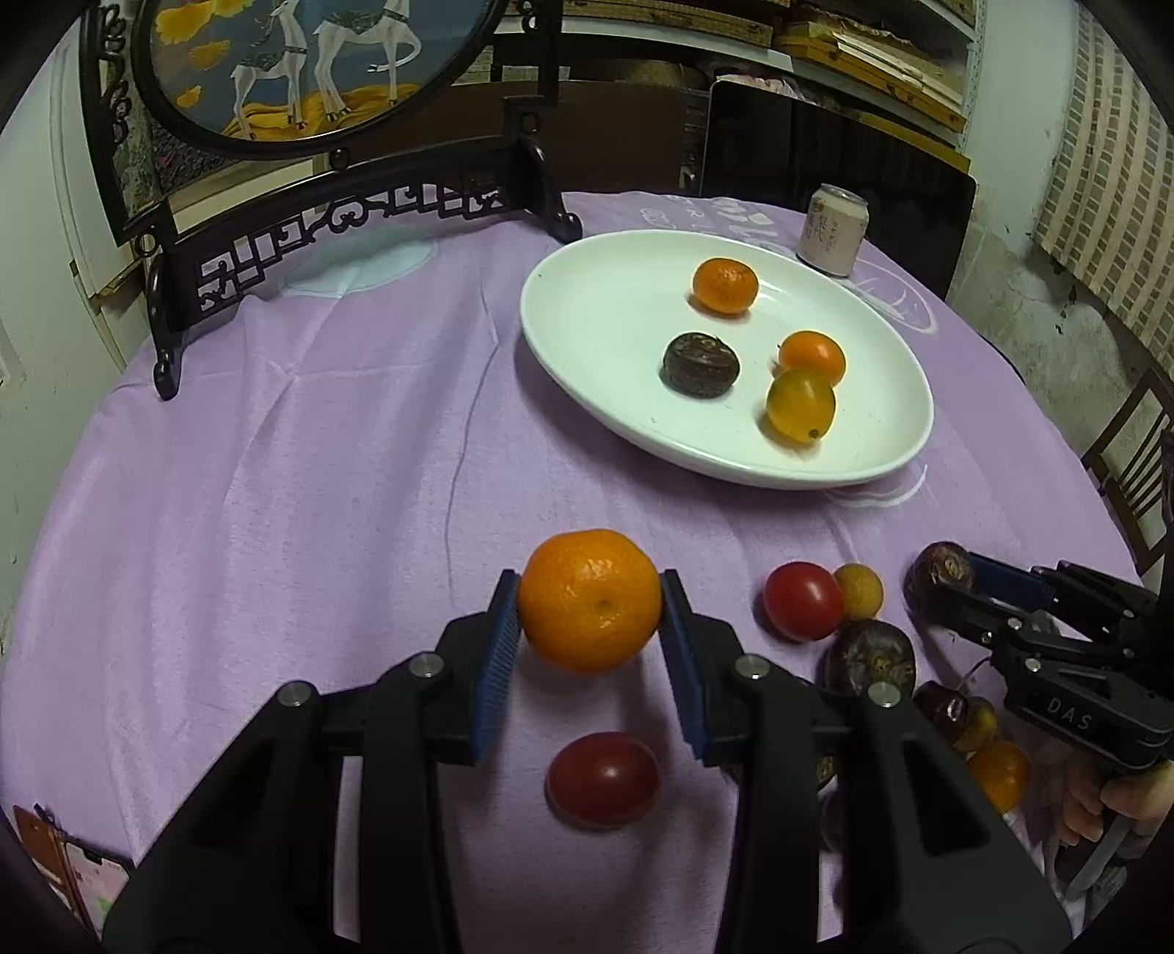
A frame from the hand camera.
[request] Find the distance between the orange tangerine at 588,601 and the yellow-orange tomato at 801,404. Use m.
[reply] The distance is about 0.149 m.
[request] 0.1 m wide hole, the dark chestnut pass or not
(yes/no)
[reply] yes
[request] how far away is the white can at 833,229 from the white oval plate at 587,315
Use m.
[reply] It's about 0.299 m.
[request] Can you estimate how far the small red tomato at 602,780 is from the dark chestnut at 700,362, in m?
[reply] About 0.189 m.
